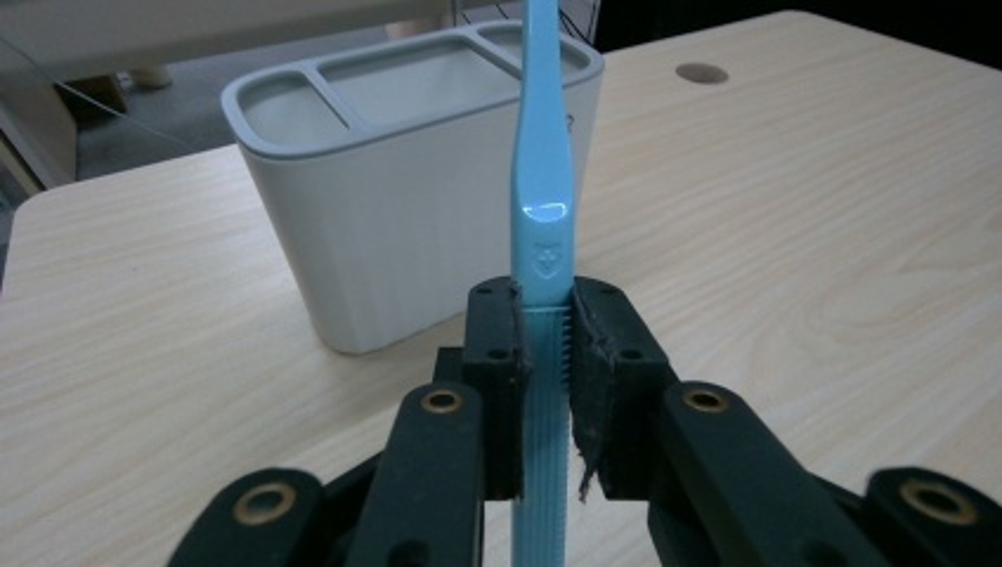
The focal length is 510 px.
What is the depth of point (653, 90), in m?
0.465
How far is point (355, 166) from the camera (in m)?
0.173
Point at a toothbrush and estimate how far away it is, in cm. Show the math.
Pixel: (544, 178)
Edges: (513, 283), (573, 283)
Size in pixels = 573 - 513 = 60 px
True size ~ 1.1 cm
Depth = focal length * true size / size in pixels = 510 * 1.1 / 60 = 9.3 cm
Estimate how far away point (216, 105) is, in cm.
182.1
